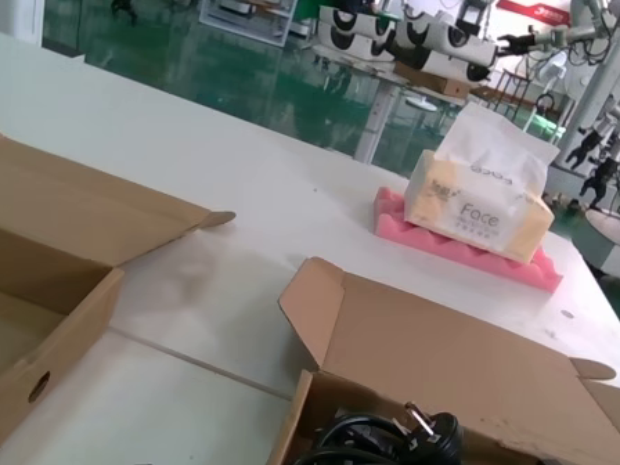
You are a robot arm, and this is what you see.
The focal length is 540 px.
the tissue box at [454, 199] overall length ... 169 mm.
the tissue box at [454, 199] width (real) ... 86 mm.
